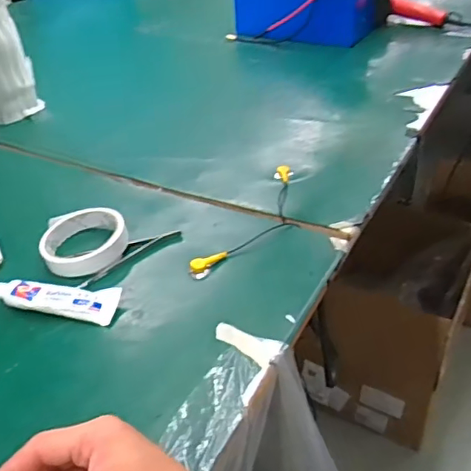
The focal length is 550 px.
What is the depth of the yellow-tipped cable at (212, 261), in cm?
62.3
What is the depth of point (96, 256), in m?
0.581
